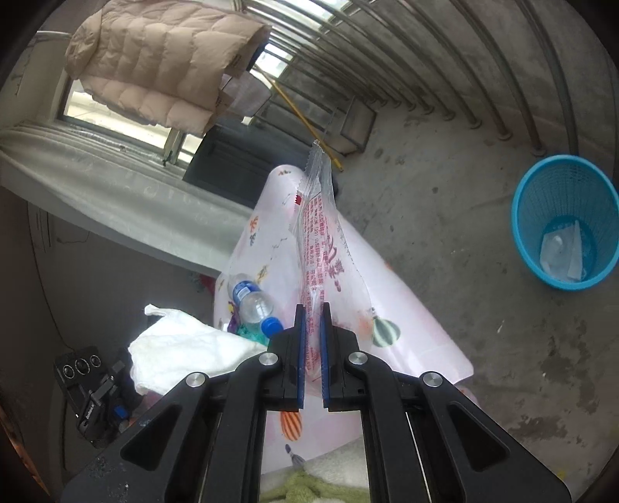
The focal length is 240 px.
- extra depth of the surface at (449, 269) over the surface at (294, 375): 535 millimetres
- the surface at (272, 353) distance from lens: 86 millimetres
- depth of the surface at (182, 229): 1001 millimetres
